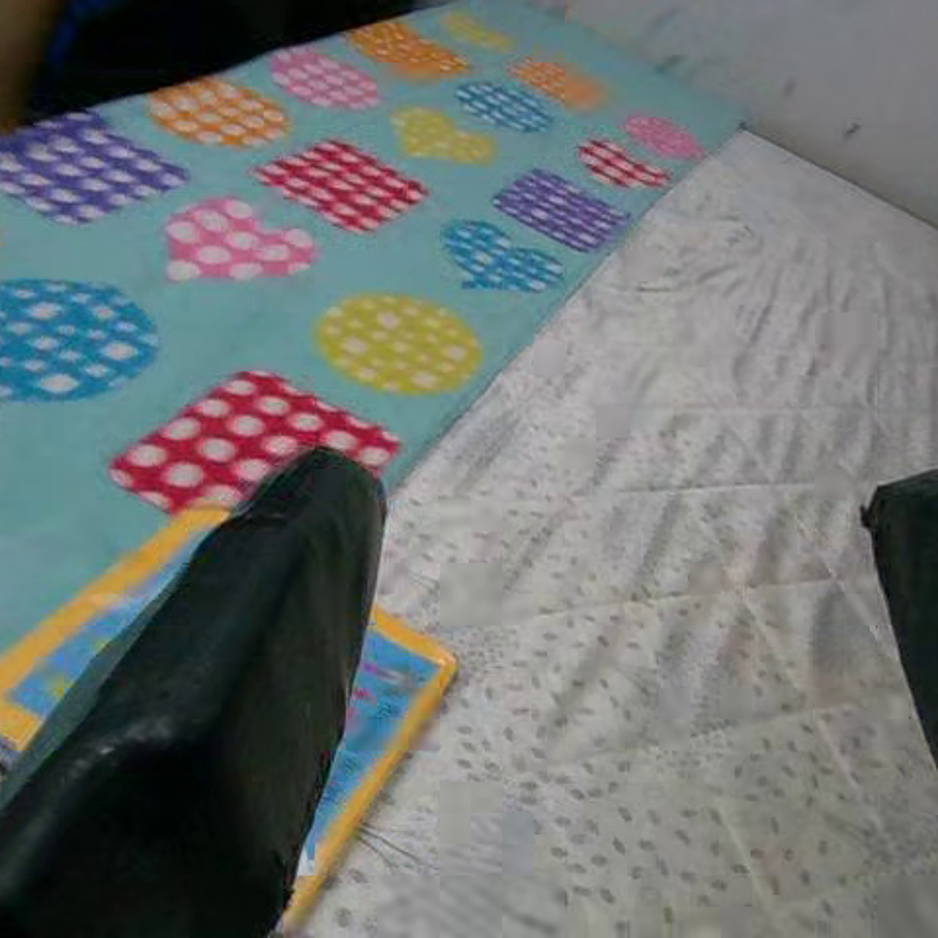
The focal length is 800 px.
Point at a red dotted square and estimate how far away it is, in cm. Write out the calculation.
Pixel: (206, 458)
Edge pixels: (110, 465), (349, 414)
Apparent size = √((349 - 110)² + (465 - 414)²) = 244 px
Physical size ≈ 15.7 cm
Distance = focal length · physical size / apparent size = 800 · 15.7 / 244 = 51.5 cm
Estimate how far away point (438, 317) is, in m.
0.704
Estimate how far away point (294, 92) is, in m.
0.902
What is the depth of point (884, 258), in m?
1.134
